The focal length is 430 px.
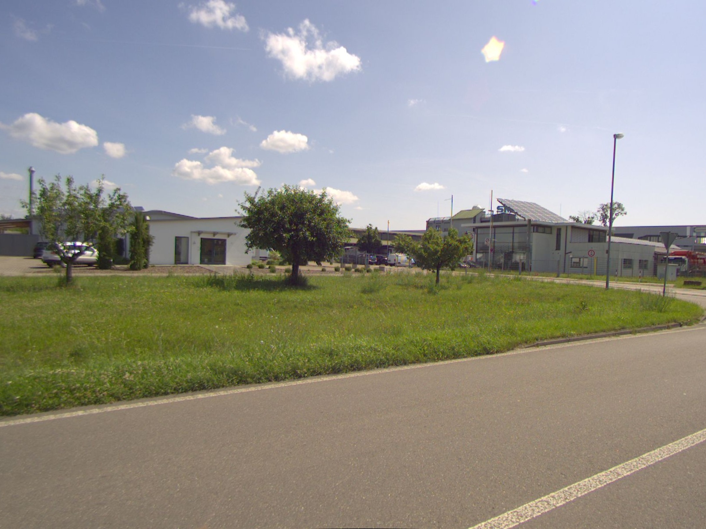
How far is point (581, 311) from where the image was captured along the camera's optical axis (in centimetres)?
1220

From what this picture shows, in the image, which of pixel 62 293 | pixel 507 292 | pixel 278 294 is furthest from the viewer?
pixel 507 292

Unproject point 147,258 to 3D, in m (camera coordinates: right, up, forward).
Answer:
(-15.05, 0.42, 32.36)

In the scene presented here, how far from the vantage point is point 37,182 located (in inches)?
534

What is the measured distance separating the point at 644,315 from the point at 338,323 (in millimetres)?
8225

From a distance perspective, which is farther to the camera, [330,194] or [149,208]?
[149,208]

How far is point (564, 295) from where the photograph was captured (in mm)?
19038

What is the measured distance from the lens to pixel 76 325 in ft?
27.7

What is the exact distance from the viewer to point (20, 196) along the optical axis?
44.9 feet

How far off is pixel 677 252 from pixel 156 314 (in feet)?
216

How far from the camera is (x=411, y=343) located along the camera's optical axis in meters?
7.22

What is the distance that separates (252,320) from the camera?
11937mm

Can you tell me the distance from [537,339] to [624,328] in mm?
3527

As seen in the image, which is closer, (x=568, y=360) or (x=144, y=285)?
(x=568, y=360)

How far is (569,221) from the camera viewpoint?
5771cm

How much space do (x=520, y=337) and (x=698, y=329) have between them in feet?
19.9

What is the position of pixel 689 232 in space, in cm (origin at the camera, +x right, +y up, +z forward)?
(2493, 228, 3140)

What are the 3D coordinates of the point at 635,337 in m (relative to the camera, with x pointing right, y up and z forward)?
(6.14, -1.52, 9.20)

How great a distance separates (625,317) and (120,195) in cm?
1558

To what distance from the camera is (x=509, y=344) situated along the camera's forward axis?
26.1 ft

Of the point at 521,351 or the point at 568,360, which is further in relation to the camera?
the point at 521,351

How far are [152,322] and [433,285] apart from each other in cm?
1225

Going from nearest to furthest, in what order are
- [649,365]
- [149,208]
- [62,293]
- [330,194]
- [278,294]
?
[649,365] < [62,293] < [278,294] < [330,194] < [149,208]
